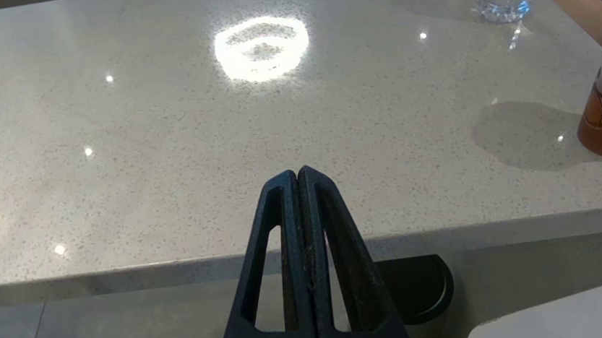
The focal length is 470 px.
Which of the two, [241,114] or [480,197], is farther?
[241,114]

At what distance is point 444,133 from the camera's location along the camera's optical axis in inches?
20.27

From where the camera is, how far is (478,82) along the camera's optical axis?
57.1 cm

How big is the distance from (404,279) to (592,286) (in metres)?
0.410

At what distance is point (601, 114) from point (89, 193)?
0.511m

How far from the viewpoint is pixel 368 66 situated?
0.606m

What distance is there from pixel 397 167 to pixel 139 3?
538 millimetres

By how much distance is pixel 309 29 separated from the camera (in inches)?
26.57

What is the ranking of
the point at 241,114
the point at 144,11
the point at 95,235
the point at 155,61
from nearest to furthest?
1. the point at 95,235
2. the point at 241,114
3. the point at 155,61
4. the point at 144,11

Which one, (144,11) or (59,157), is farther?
(144,11)

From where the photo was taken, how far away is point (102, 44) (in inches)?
26.95

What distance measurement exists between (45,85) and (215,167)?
1.021 ft

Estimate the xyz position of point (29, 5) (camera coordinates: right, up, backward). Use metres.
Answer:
(-0.475, 0.288, -0.802)

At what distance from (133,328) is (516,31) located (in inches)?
44.85

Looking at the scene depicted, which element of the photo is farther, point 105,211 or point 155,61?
point 155,61

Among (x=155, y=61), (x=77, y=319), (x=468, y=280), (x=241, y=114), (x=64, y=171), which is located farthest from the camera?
(x=77, y=319)

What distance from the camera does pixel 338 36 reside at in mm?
657

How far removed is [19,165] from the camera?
19.87 inches

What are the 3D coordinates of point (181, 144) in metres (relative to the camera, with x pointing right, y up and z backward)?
(-0.134, 0.027, -0.516)

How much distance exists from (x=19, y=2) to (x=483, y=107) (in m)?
2.261

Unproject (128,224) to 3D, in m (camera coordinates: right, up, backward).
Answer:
(-0.166, -0.054, -0.436)

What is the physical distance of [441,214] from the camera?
1.442ft

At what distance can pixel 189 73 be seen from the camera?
0.617m
